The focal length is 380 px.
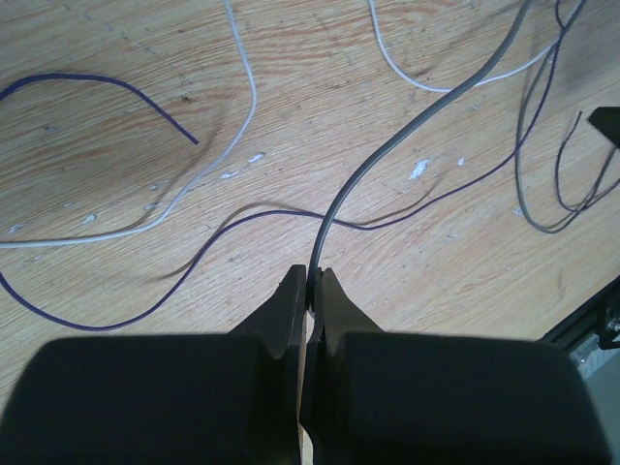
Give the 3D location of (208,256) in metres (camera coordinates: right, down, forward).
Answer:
(-0.052, 0.012, 0.194)

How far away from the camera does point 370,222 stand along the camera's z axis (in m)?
0.23

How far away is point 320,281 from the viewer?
0.12 metres

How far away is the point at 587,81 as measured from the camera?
27.8 centimetres

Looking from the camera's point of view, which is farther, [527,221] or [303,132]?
[527,221]

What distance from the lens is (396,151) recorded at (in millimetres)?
224

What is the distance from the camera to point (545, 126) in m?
0.28

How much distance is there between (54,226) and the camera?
159 millimetres

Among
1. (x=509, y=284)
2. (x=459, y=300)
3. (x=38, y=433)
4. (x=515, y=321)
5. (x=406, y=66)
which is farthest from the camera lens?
(x=515, y=321)

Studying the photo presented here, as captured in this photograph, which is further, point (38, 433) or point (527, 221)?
point (527, 221)

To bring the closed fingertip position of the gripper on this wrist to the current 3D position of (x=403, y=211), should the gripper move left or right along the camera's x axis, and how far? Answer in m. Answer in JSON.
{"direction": "right", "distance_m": 0.066}

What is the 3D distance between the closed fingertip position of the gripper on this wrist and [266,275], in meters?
0.07

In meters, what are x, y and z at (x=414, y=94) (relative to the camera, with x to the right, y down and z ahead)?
(0.059, -0.079, 0.215)

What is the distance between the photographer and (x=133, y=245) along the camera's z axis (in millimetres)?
176

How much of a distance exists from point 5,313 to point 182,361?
0.585 feet

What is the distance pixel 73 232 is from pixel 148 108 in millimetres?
63

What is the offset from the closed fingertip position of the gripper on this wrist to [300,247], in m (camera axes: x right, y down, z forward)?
(0.001, -0.010, 0.067)

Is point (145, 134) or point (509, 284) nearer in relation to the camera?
point (145, 134)

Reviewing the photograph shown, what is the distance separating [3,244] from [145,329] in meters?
0.07

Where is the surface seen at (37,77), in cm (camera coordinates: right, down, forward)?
(-10.0, -5.7, 13.8)

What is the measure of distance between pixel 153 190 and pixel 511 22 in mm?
228

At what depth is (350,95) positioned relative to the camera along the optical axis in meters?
0.20

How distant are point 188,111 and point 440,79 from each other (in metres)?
0.14

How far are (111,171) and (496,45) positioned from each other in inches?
8.95

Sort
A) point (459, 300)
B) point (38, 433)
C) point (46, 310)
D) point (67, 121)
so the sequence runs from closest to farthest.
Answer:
point (38, 433) < point (67, 121) < point (46, 310) < point (459, 300)

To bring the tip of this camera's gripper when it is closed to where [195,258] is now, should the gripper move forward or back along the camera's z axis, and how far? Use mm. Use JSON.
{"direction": "forward", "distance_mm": 42}

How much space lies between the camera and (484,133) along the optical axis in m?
0.25
